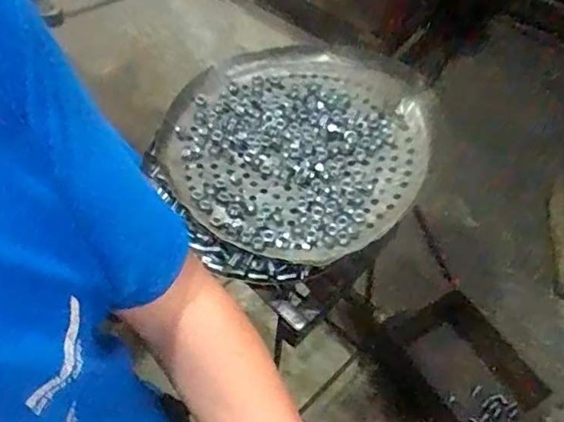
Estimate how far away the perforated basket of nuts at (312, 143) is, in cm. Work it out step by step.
Endpoints: (154, 155), (430, 155)
Actual size ≈ 39.1 cm
Apparent size = 430 - 154 = 276 px
Focal length ≈ 570 px
Distance from the camera = focal length · actual size / apparent size = 570 · 39.1 / 276 = 80.8 cm
